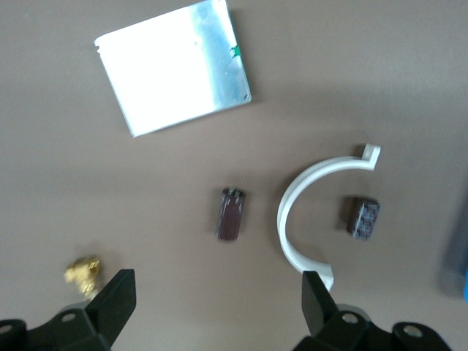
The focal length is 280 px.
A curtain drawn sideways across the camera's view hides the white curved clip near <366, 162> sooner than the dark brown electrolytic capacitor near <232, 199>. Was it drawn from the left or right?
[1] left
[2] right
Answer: 2
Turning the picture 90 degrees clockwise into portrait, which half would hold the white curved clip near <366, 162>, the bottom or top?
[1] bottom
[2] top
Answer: 1
